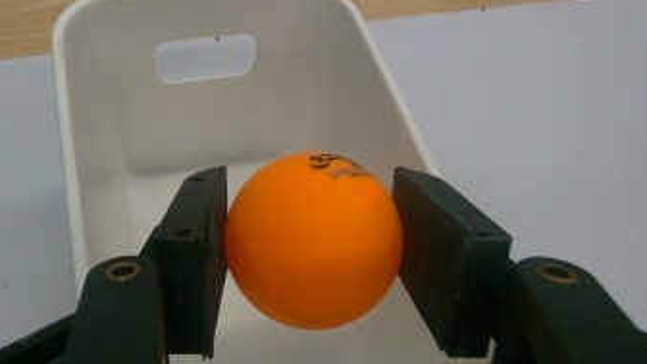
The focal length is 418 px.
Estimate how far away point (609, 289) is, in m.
0.215
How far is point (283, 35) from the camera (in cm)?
16.3
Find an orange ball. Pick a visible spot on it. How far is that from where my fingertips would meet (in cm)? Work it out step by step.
Where the fingertips would meet: at (305, 220), depth ≈ 11.2 cm
Orange ball: at (313, 241), depth ≈ 8.4 cm
Ahead = object depth - fingertip depth = 8.4 - 11.2 = -2.8 cm
Right of the fingertips ≈ -0.1 cm
Down from the fingertips ≈ 0.3 cm
Distance = sqrt(ahead^2 + right^2 + down^2) = sqrt((-2.8)^2 + (-0.1)^2 + 0.3^2) = 2.8 cm
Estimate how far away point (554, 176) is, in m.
0.246
